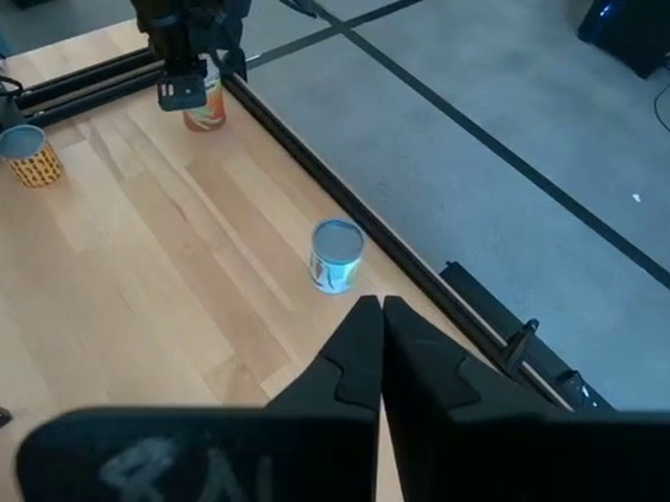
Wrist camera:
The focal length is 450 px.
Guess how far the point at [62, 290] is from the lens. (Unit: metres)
0.562
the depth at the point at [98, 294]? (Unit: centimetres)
56.4
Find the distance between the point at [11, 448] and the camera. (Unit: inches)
18.3
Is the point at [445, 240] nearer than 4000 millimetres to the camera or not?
Yes.
